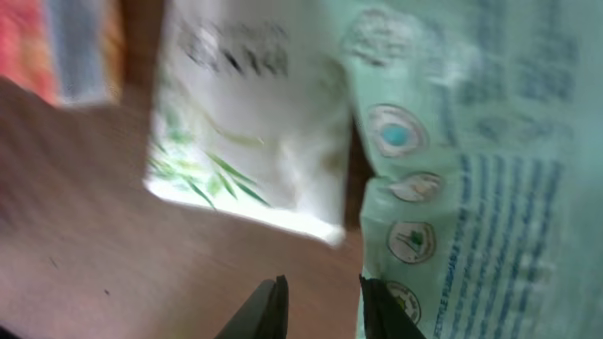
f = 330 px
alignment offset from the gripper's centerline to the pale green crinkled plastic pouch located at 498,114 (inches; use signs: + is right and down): +2, -2
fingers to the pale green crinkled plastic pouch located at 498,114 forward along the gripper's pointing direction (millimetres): 14
